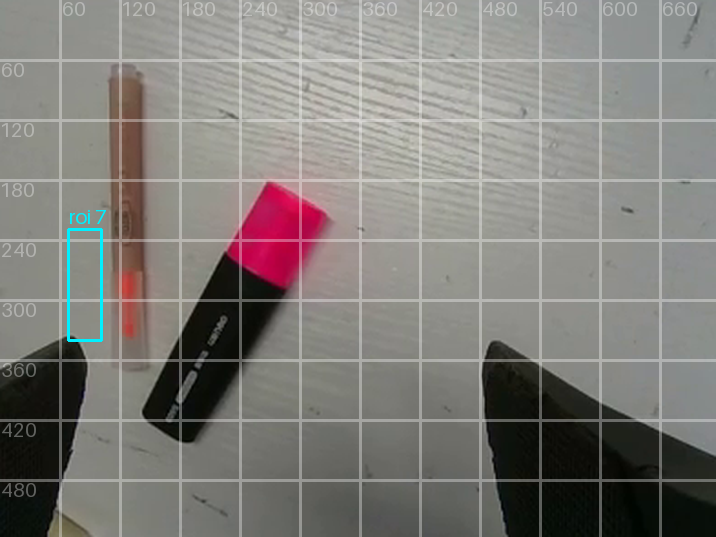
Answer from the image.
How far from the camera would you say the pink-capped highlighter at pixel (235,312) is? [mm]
264

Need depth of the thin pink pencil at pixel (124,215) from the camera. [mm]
272

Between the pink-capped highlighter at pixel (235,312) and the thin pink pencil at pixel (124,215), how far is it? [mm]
59

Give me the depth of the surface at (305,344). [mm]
277

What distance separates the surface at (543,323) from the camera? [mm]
269

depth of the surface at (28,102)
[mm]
284

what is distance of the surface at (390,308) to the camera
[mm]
274

